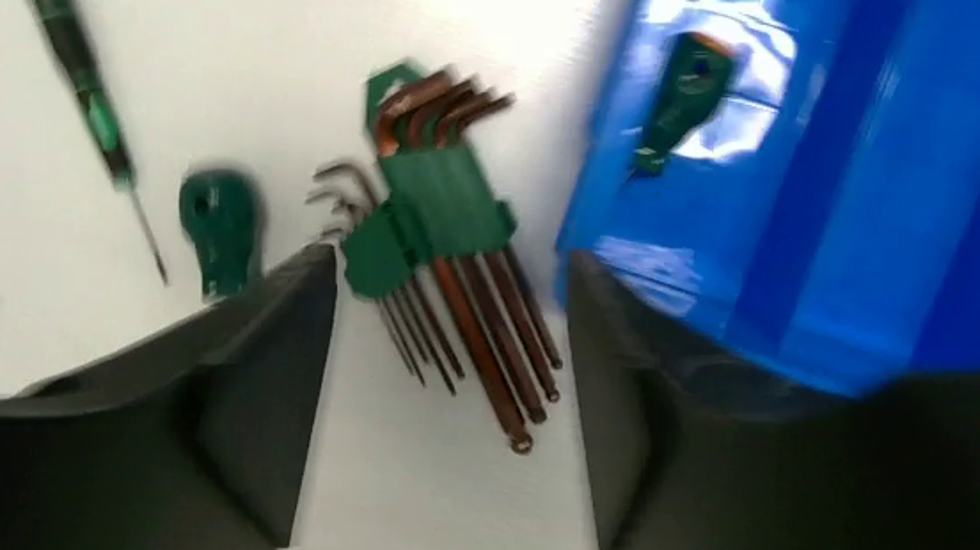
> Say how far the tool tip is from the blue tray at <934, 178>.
Approximately 25.6 cm.
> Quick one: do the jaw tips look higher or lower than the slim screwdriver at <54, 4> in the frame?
In the frame, the jaw tips appear lower than the slim screwdriver at <54, 4>.
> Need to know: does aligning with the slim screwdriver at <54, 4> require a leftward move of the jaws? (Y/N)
Y
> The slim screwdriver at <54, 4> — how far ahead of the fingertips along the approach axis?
17.8 cm more.
